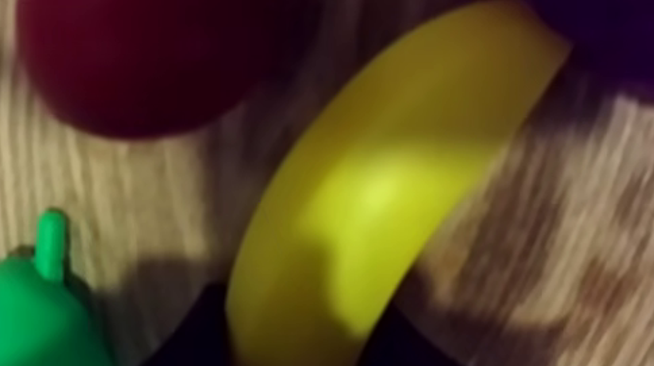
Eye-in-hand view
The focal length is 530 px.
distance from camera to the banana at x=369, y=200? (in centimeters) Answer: approximately 8.7 cm
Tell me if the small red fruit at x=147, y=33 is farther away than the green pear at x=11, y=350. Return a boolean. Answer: false
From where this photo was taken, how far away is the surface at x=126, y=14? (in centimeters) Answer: approximately 7.1 cm
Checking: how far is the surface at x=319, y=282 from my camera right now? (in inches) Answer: approximately 3.6 in
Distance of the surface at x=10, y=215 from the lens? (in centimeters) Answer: approximately 13.3 cm
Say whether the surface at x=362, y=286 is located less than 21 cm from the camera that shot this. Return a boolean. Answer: true
